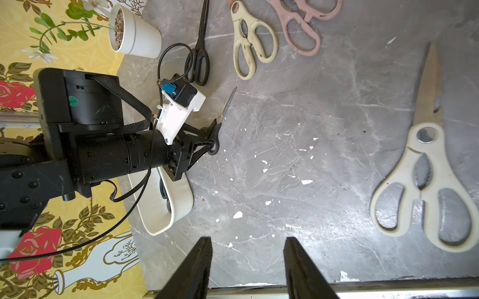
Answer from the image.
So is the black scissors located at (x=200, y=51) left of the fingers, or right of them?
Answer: left
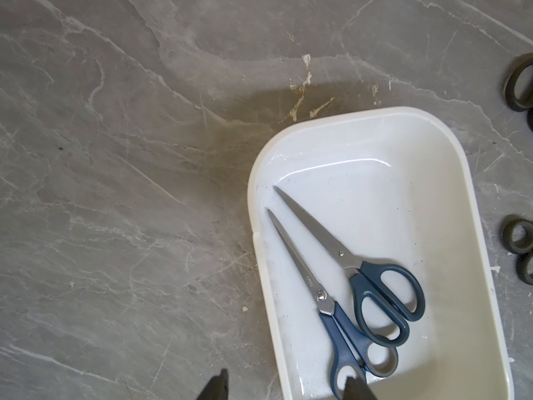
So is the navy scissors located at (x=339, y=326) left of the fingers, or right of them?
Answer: right
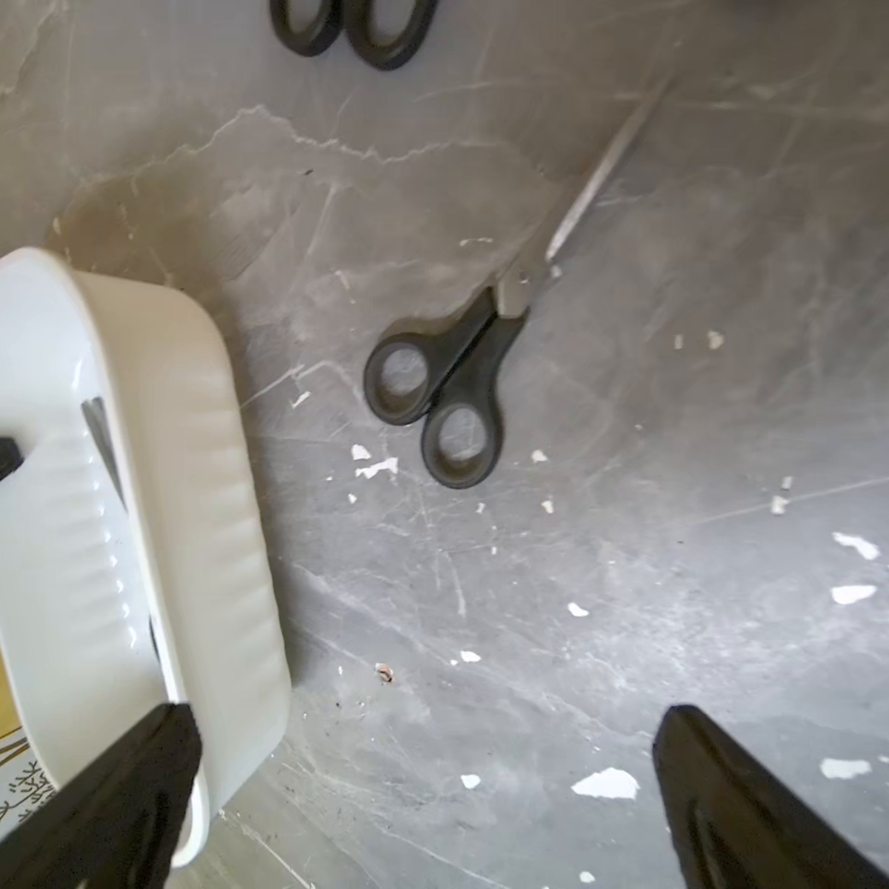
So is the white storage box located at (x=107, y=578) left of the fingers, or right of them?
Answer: left
